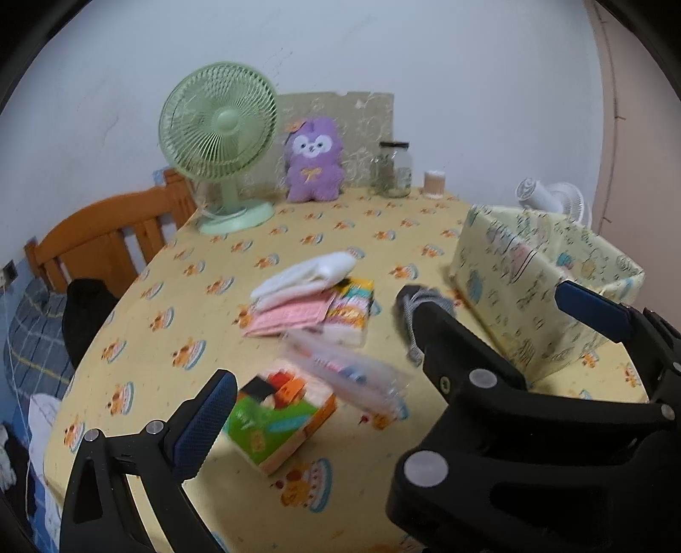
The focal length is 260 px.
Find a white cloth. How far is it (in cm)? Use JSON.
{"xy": [320, 273], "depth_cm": 20.2}
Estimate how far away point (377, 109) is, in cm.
56.3
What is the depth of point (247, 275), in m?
0.329
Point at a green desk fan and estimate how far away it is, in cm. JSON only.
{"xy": [218, 118], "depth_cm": 30.1}
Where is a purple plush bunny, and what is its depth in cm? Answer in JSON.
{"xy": [315, 175], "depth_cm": 54.6}
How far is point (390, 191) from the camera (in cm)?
59.6
